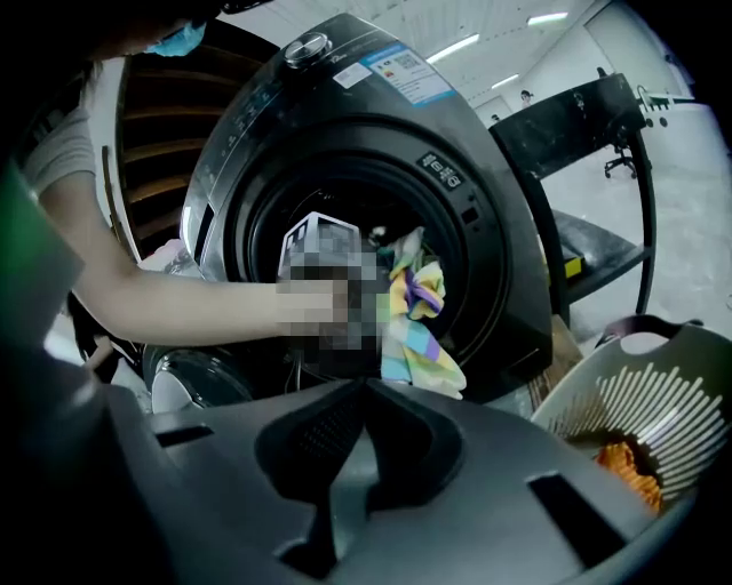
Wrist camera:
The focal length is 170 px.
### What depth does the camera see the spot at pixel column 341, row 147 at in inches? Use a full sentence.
The camera sees the spot at pixel column 341, row 147 at a depth of 6.9 in.

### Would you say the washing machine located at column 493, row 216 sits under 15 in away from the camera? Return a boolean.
True

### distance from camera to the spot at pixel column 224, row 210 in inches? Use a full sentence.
The image puts the spot at pixel column 224, row 210 at a depth of 8.8 in.

